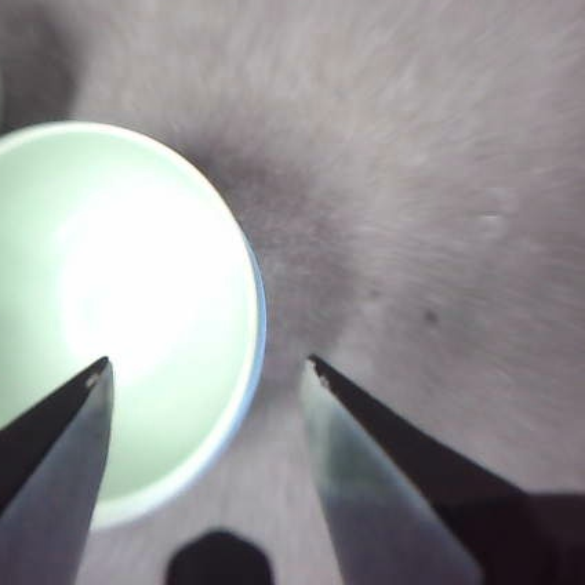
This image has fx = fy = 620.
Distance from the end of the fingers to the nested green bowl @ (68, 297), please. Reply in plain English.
Straight-line range from the fingertips to the nested green bowl @ (68, 297): 0.150 m.
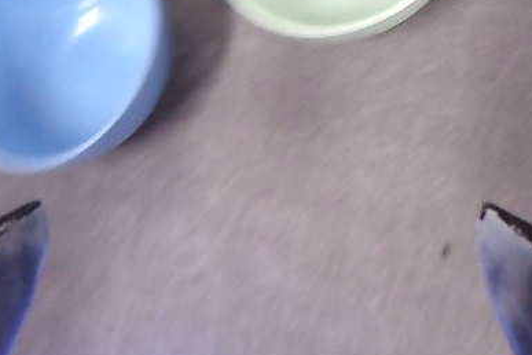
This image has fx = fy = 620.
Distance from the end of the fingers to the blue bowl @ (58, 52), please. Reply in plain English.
Straight-line range from the fingertips to the blue bowl @ (58, 52): 0.313 m.
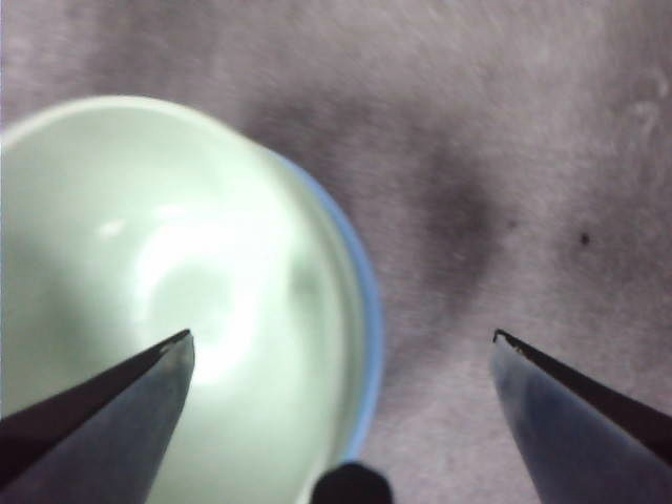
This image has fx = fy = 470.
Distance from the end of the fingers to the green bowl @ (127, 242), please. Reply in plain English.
Straight-line range from the fingertips to the green bowl @ (127, 242): 0.104 m.
